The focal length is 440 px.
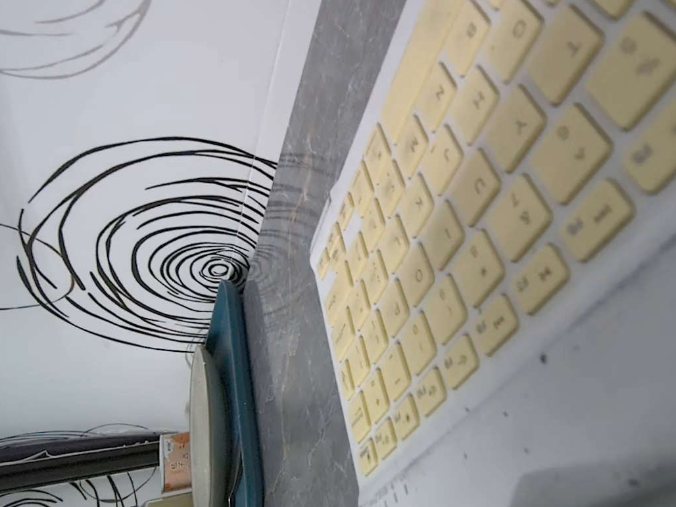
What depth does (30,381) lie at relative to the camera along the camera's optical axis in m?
0.570

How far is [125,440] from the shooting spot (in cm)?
74.0

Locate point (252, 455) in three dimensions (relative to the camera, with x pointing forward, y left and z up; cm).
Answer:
(34.8, 6.8, -15.1)

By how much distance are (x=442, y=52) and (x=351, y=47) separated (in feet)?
0.281

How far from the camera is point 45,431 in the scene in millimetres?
683

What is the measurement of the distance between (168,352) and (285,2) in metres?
0.436

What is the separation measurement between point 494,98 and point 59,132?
1.069 feet

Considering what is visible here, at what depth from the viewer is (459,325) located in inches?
4.75

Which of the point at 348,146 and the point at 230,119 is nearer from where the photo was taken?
the point at 348,146

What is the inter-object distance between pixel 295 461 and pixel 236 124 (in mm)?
232

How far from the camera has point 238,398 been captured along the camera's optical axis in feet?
1.219

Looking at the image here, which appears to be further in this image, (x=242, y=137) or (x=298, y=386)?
(x=242, y=137)

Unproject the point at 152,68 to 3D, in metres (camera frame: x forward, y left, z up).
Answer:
(0.311, 0.120, 0.112)

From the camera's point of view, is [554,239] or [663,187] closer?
[663,187]

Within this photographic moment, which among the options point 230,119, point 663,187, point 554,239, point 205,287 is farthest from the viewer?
point 205,287

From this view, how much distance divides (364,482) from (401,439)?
3.8 cm

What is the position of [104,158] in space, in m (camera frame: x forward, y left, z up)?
(0.356, 0.175, 0.066)

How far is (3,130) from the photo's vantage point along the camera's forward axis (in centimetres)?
32.6

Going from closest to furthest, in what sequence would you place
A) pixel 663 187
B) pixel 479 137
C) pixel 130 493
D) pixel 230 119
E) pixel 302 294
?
pixel 663 187, pixel 479 137, pixel 302 294, pixel 230 119, pixel 130 493

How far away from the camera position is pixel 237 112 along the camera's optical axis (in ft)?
1.125

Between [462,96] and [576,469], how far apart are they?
9.2 cm

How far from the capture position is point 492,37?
0.113 m

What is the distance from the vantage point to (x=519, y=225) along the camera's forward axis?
10.1 centimetres
